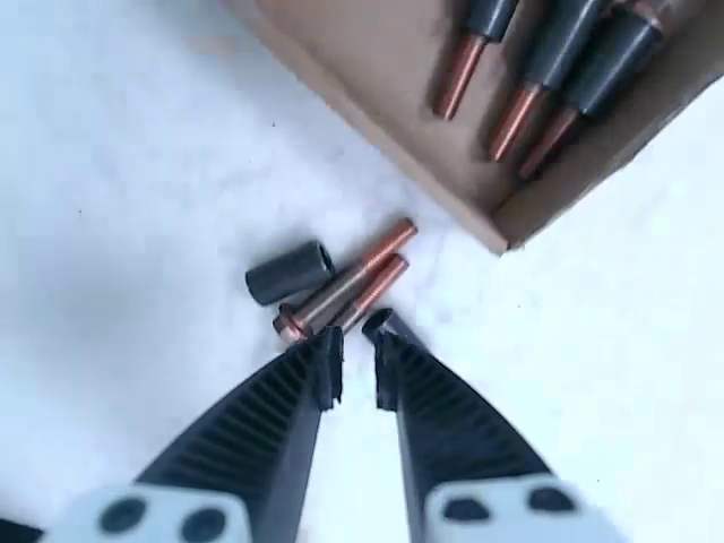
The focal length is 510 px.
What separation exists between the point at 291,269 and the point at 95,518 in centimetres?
14.1

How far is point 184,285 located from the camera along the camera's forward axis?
22.5cm

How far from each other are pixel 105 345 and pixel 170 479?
0.179m

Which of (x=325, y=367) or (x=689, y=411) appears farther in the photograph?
(x=689, y=411)

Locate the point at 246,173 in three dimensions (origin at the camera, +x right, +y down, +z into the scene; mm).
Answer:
(-53, -40, 210)

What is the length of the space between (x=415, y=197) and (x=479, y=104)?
0.043m

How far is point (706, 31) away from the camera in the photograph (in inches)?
6.72

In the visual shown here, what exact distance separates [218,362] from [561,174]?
0.168m

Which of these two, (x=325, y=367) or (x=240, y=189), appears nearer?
(x=325, y=367)

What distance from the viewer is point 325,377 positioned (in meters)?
0.122

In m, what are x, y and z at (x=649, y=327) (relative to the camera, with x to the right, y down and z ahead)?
(0.120, 0.024, 0.222)

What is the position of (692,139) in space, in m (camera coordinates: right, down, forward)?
(0.124, -0.051, 0.199)

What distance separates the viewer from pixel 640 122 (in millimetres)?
169

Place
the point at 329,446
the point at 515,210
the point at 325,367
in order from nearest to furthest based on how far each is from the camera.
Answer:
the point at 325,367 → the point at 515,210 → the point at 329,446

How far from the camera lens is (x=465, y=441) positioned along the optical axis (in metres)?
0.092

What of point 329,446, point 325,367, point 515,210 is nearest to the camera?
point 325,367

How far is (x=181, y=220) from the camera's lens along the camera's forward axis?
217 millimetres

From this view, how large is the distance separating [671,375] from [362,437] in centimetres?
14.4

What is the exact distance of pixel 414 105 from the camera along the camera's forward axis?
7.80 inches

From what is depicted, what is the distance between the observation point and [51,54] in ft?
0.652

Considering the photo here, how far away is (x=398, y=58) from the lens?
193 mm

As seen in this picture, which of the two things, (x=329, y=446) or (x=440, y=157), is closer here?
(x=440, y=157)

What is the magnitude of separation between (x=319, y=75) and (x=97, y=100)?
101mm
